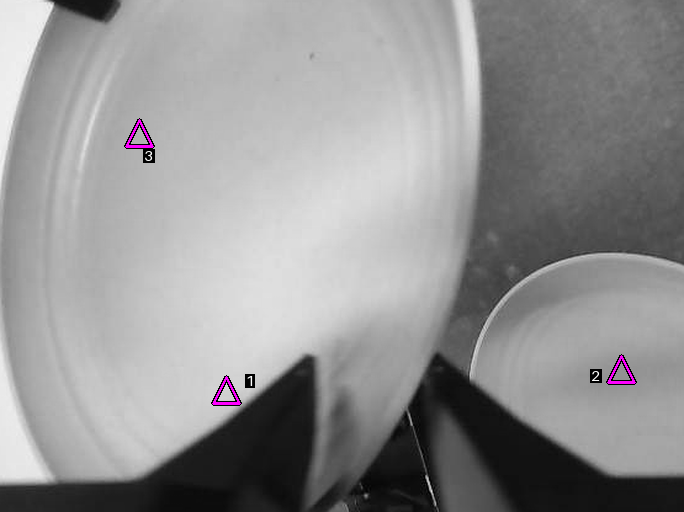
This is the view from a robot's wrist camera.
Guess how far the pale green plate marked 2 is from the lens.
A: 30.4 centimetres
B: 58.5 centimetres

A

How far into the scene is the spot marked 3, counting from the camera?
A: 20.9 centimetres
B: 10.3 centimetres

A

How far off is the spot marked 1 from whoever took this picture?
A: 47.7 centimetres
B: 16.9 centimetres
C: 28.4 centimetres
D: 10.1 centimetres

B

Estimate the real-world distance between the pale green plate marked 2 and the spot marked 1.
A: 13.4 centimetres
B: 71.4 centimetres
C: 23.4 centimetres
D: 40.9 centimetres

C

